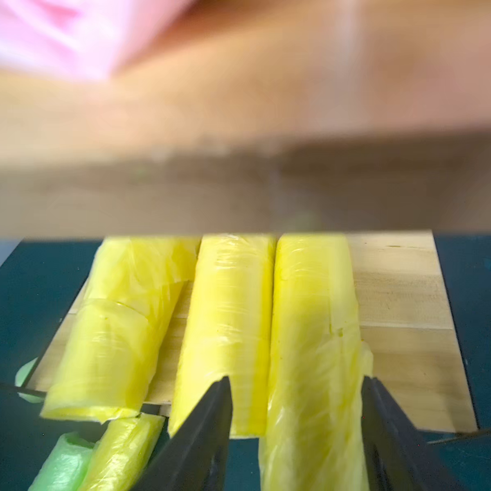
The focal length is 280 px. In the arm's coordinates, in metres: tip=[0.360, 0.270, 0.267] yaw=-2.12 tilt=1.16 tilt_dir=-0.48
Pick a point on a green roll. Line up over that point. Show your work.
Green roll: pixel (62, 473)
Where the gripper would land: (309, 417)
Offset right in the picture ≈ -0.269 m
Offset up in the picture ≈ -0.014 m
Picture right, in the arm's axes = (cos(yaw), sin(yaw)) = (cos(-2.12), sin(-2.12)) = (-0.522, -0.853)
Picture up, in the arm's axes = (-sin(yaw), cos(yaw)) = (0.853, -0.522)
Move = offset right · picture right + offset up · picture up = -0.269 · (-0.522, -0.853) + (-0.014) · (0.853, -0.522) = (0.128, 0.237) m
New position = tip + move = (0.360, 0.270) + (0.128, 0.237) = (0.488, 0.507) m
Distance to move = √(0.128² + 0.237²) = 0.269 m
Already lined up (within 0.02 m)? 0.269 ≥ 0.02, so no
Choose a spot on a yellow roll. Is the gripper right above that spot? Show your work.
Yellow roll: pixel (229, 319)
Where the gripper would land: (309, 417)
Offset right in the picture ≈ -0.041 m
Offset up in the picture ≈ 0.044 m
Picture right, in the arm's axes = (cos(yaw), sin(yaw)) = (cos(-2.12), sin(-2.12)) = (-0.522, -0.853)
Picture up, in the arm's axes = (-sin(yaw), cos(yaw)) = (0.853, -0.522)
Move = offset right · picture right + offset up · picture up = -0.041 · (-0.522, -0.853) + 0.044 · (0.853, -0.522) = (0.059, 0.012) m
New position = tip + move = (0.360, 0.270) + (0.059, 0.012) = (0.419, 0.282) m
Distance to move = √(0.059² + 0.012²) = 0.060 m
Lined up (within 0.02 m)? 0.060 ≥ 0.02, so no
